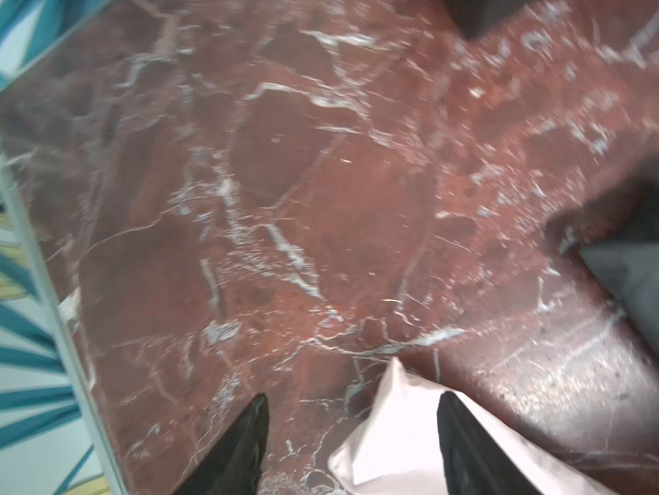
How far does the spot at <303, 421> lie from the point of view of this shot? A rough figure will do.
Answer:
The spot at <303, 421> sits about 22 cm away.
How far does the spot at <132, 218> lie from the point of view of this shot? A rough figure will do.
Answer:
The spot at <132, 218> sits about 26 cm away.
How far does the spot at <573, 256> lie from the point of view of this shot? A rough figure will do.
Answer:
The spot at <573, 256> sits about 17 cm away.
